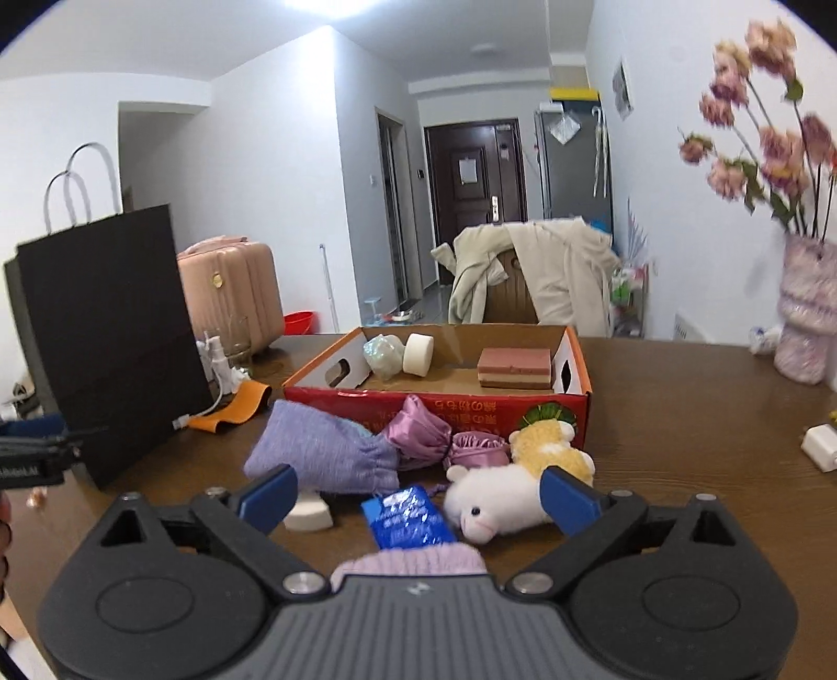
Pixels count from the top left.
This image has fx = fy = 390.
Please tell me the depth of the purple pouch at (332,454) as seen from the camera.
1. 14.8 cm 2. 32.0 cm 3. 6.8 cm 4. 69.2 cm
2
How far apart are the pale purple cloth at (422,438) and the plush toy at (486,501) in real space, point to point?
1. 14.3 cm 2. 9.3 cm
2
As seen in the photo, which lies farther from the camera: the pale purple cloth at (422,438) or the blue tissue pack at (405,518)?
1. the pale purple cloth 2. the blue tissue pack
1
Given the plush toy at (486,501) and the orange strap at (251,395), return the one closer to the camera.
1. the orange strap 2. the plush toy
2
